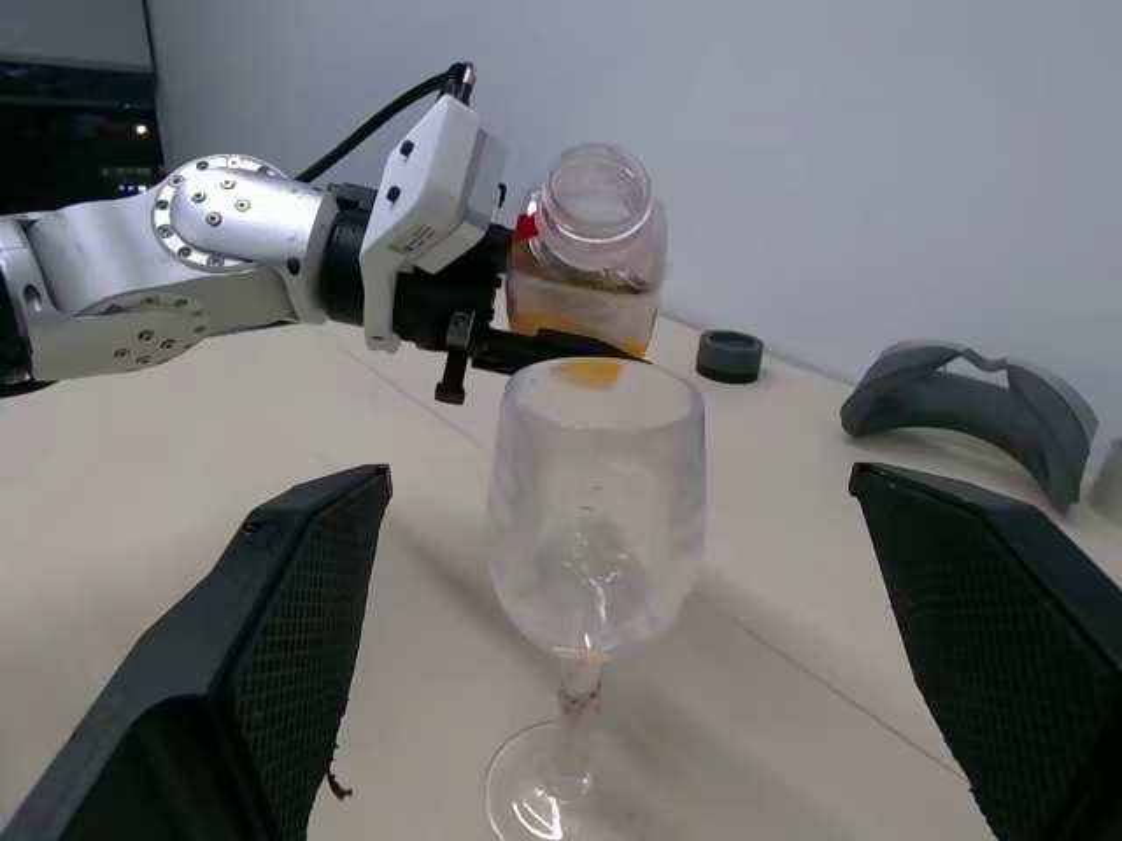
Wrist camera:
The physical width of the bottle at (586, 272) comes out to six centimetres.
